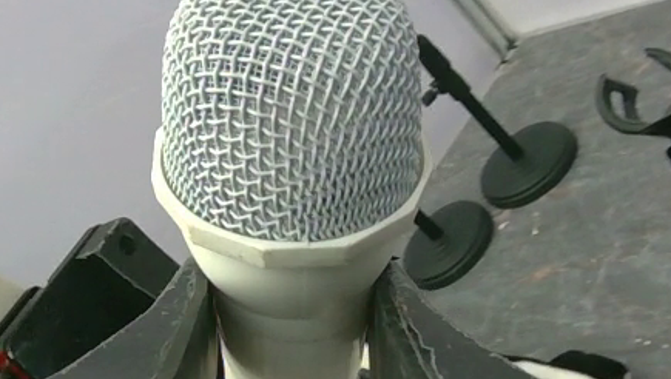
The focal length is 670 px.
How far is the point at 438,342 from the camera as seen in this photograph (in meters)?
0.095

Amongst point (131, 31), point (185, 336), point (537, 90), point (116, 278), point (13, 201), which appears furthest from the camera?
point (537, 90)

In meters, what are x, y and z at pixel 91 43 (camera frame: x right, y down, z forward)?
(-0.276, -0.165, 0.743)

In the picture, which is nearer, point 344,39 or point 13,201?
point 344,39

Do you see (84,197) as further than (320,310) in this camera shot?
Yes

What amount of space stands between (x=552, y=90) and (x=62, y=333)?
27.48 inches

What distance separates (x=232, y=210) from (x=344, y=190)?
17mm

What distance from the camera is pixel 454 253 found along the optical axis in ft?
2.251

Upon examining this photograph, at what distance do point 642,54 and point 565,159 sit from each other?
152 mm

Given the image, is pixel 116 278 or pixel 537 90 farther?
pixel 537 90

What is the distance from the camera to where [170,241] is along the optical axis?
790 millimetres

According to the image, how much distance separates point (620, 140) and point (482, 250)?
0.547 feet

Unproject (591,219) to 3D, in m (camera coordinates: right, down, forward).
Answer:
(0.227, 0.027, 0.601)

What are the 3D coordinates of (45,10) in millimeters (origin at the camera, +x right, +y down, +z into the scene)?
(-319, -198, 719)

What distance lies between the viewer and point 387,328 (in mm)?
112

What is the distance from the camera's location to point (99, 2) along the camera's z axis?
0.745 metres

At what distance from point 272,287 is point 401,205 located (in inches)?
1.01

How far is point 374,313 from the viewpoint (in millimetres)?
128

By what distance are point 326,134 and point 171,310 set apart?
0.128ft

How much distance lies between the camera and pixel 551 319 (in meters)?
0.554

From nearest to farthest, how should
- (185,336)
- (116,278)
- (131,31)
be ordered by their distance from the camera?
(185,336)
(116,278)
(131,31)

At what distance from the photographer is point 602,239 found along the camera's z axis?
1.882ft

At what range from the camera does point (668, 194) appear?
0.555 meters
